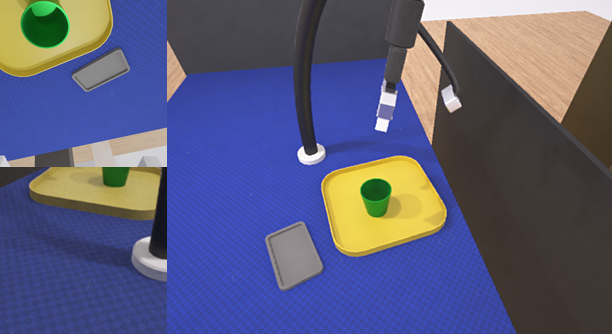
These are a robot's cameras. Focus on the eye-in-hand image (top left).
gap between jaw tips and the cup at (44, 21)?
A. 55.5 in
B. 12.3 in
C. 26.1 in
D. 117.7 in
B.
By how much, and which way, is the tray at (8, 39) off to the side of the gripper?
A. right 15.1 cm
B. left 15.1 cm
B.
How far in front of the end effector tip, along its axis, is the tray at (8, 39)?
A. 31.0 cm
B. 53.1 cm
A.
